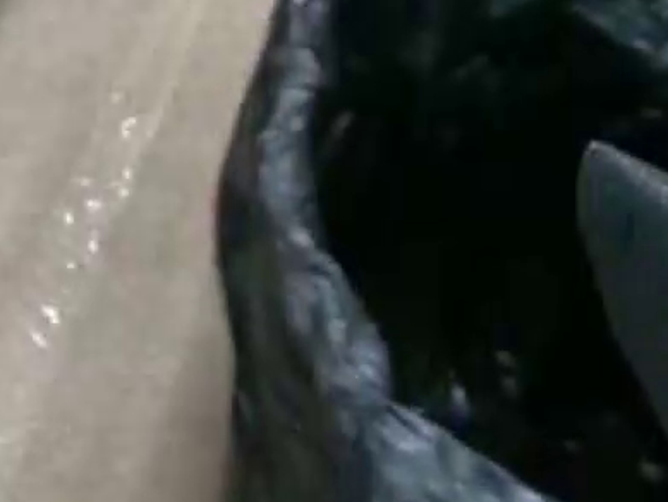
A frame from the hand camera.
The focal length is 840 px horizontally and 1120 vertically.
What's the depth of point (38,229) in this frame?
53.4cm

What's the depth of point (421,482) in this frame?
23.4cm

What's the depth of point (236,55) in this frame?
64.2cm

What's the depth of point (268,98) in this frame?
28.4cm

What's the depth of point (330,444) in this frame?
24.2cm

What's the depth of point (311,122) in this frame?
28.5cm

